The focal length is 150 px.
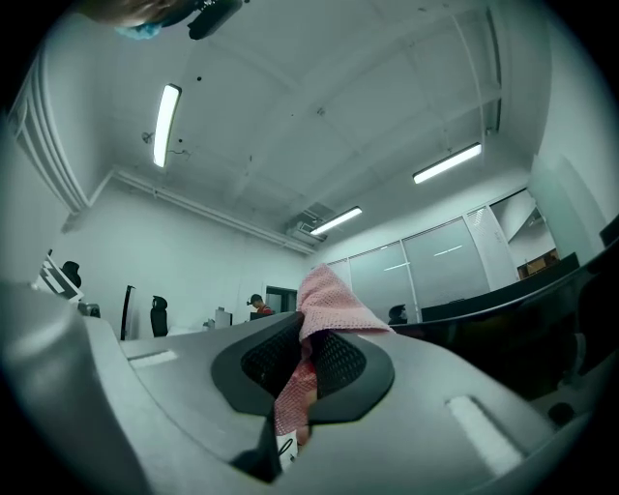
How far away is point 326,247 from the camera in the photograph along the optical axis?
12.479ft

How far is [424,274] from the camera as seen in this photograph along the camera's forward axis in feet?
6.502

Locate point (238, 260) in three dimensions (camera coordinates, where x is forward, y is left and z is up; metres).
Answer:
(2.927, 1.532, -0.385)

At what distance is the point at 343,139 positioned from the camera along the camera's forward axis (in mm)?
2049

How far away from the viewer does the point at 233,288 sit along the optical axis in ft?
8.684

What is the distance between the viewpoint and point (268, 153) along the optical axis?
1.984 m

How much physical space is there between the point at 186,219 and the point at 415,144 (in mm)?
4592

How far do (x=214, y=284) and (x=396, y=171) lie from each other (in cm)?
424.8

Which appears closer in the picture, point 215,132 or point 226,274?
point 215,132

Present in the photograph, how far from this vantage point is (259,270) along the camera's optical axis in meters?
3.180

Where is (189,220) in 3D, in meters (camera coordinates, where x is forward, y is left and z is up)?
(2.437, 2.445, 0.441)

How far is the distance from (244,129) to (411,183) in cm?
318.7

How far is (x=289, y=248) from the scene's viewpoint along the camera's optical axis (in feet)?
13.124

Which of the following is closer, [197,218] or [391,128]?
[391,128]

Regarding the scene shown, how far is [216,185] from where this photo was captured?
102.30 inches

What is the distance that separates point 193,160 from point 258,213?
6.134ft

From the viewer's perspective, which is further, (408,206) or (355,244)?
(355,244)

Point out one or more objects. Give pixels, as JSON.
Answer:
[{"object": "monitor", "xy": [528, 325]}, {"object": "cloth", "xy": [327, 297]}]
